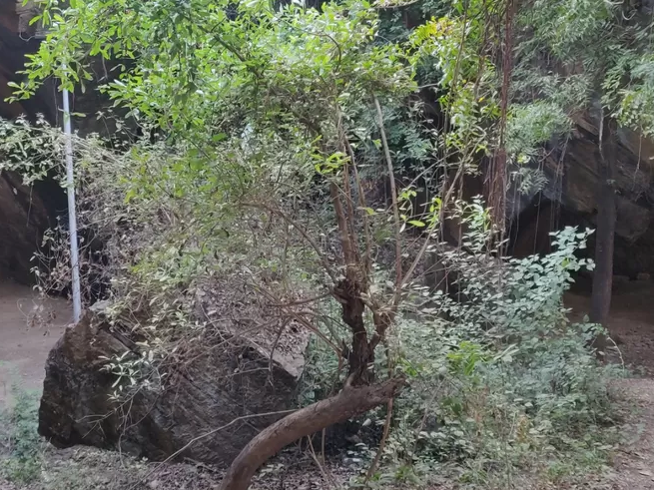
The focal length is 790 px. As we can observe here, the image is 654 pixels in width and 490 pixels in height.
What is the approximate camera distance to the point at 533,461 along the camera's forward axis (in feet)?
18.0

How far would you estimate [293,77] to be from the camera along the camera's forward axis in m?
4.28

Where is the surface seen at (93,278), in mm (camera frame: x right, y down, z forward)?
(-2643, 382, 8723)

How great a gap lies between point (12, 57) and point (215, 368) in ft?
27.2

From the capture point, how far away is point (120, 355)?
5.83 meters

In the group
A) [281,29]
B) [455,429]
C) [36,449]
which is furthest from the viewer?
[36,449]

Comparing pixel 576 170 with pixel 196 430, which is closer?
pixel 196 430

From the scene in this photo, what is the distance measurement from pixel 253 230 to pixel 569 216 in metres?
8.79

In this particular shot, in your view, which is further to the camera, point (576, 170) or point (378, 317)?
point (576, 170)

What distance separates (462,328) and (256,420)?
5.58 feet

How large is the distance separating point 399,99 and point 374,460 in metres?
2.15

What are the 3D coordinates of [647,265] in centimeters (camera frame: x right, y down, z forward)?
(518, 33, 1367)

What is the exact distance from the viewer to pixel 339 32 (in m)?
4.30

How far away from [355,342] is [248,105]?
4.86 ft

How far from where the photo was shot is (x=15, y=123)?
6104mm

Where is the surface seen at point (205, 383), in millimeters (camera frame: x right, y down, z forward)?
(-960, 1080, 6145)

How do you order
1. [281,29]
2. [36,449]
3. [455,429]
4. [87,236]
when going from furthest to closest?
1. [87,236]
2. [36,449]
3. [455,429]
4. [281,29]

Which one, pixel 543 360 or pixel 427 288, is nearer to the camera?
pixel 427 288

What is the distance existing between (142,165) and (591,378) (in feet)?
14.3

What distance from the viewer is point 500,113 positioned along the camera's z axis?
126 inches

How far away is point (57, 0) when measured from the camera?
4388 mm

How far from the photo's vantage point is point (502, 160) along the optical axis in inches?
138

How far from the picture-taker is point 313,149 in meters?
4.47
